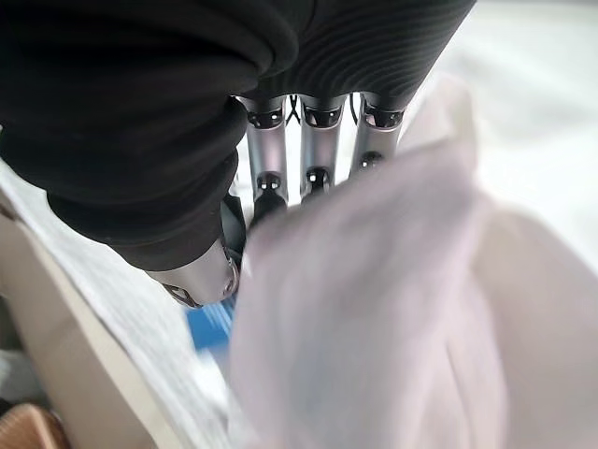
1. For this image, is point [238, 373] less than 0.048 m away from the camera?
no
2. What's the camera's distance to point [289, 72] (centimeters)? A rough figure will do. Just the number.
8
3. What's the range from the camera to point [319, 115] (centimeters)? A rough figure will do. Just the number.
12
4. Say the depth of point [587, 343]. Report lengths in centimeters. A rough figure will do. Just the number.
10
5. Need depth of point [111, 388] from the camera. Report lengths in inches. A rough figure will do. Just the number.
12
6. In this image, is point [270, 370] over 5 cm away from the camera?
yes
